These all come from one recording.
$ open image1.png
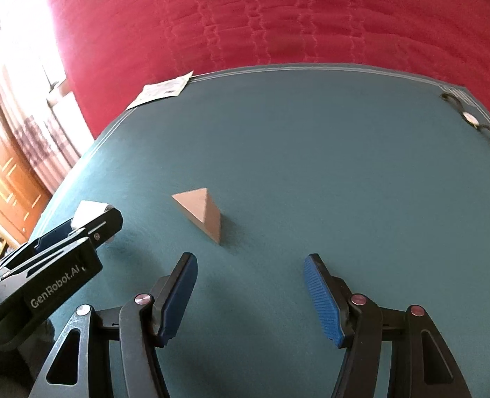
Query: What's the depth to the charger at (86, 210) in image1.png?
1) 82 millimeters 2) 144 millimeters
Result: 2) 144 millimeters
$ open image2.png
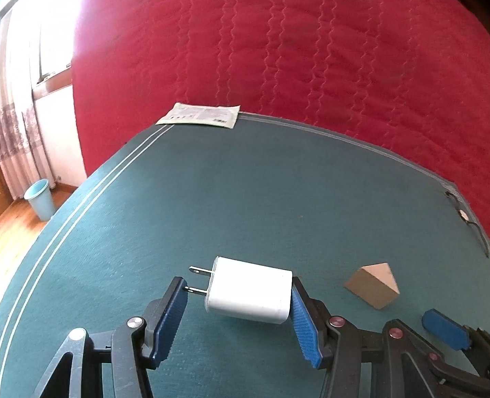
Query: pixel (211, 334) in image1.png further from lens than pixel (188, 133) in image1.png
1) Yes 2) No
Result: 2) No
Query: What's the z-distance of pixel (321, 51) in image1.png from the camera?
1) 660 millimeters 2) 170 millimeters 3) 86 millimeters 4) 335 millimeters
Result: 4) 335 millimeters
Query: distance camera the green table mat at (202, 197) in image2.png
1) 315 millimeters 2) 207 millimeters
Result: 2) 207 millimeters
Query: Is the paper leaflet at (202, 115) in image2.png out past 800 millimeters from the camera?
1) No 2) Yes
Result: 1) No
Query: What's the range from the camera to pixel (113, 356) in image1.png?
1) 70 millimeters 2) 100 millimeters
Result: 2) 100 millimeters
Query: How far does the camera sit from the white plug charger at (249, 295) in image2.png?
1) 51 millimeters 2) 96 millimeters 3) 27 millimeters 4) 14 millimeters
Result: 2) 96 millimeters
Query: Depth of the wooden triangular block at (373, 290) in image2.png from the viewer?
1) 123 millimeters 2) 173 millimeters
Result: 1) 123 millimeters
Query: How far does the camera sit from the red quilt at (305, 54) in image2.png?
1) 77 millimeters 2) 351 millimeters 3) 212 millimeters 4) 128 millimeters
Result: 2) 351 millimeters
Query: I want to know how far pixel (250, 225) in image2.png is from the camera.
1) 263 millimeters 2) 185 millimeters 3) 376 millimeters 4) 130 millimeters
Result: 2) 185 millimeters
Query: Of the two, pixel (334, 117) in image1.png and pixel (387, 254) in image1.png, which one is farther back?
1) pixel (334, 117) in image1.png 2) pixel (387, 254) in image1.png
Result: 1) pixel (334, 117) in image1.png
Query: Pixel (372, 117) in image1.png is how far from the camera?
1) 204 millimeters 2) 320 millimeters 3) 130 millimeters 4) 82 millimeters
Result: 1) 204 millimeters
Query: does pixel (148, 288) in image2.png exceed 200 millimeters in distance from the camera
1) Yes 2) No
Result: 2) No
